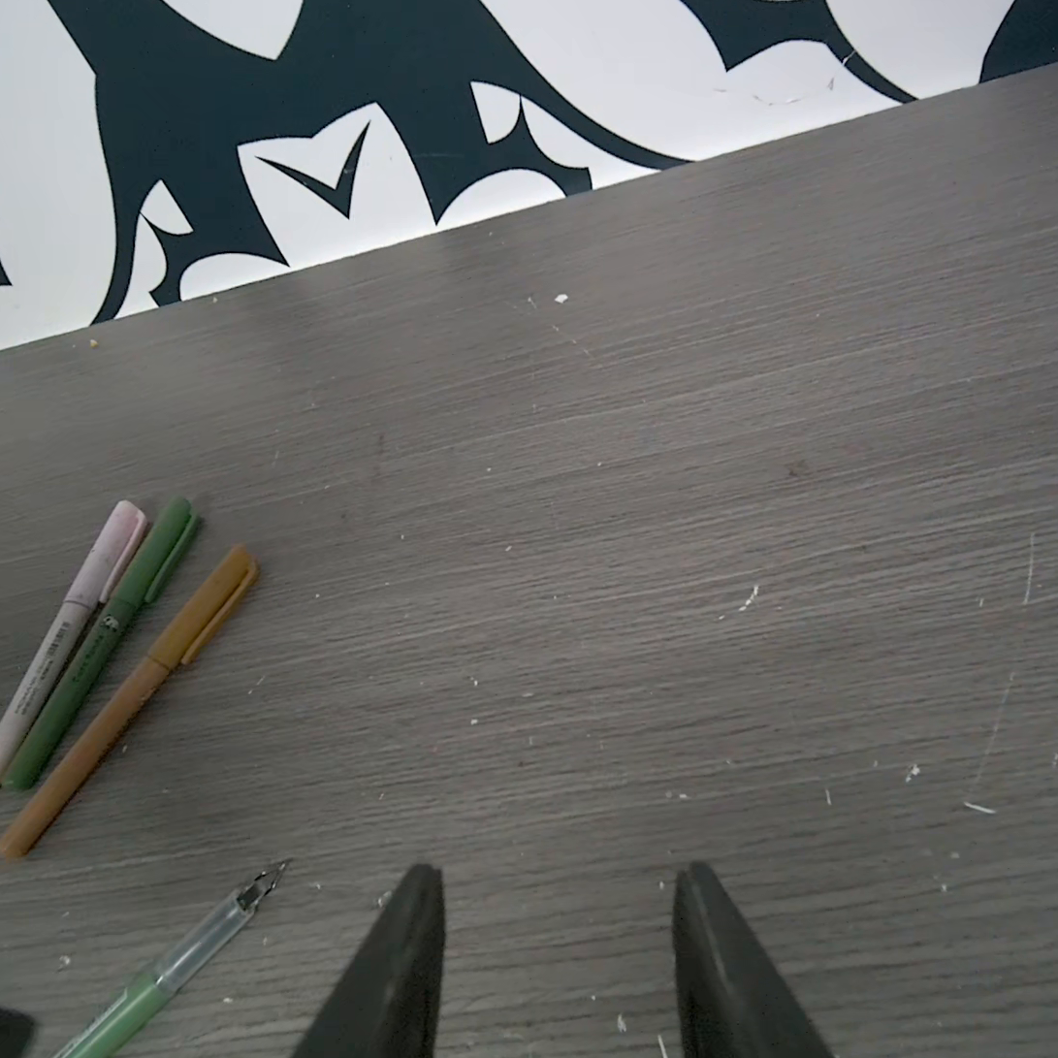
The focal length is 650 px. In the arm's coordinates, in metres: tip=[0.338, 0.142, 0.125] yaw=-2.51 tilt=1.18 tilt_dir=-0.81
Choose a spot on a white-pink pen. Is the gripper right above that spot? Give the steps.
White-pink pen: pixel (114, 546)
Where the gripper would land: (672, 991)
Offset right in the image ≈ -0.260 m
Offset up in the image ≈ 0.184 m
Image right, in the arm's axes = (cos(yaw), sin(yaw)) = (cos(-2.51), sin(-2.51)) = (-0.807, -0.590)
Image up, in the arm's axes = (-sin(yaw), cos(yaw)) = (0.590, -0.807)
Move = offset right × image right + offset up × image up = -0.260 × (-0.807, -0.590) + 0.184 × (0.590, -0.807) = (0.318, 0.005) m
Goal = tip + move = (0.338, 0.142) + (0.318, 0.005) = (0.656, 0.147) m
Distance to move = √(0.318² + 0.005²) = 0.318 m
Lined up (within 0.02 m)? 0.318 ≥ 0.02, so no
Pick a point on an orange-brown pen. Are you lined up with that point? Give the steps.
Orange-brown pen: pixel (179, 643)
Where the gripper would land: (672, 991)
Offset right in the image ≈ -0.198 m
Offset up in the image ≈ 0.124 m
Image right, in the arm's axes = (cos(yaw), sin(yaw)) = (cos(-2.51), sin(-2.51)) = (-0.807, -0.590)
Image up, in the arm's axes = (-sin(yaw), cos(yaw)) = (0.590, -0.807)
Move = offset right × image right + offset up × image up = -0.198 × (-0.807, -0.590) + 0.124 × (0.590, -0.807) = (0.233, 0.017) m
Goal = tip + move = (0.338, 0.142) + (0.233, 0.017) = (0.571, 0.159) m
Distance to move = √(0.233² + 0.017²) = 0.234 m
Lined up (within 0.02 m)? 0.234 ≥ 0.02, so no
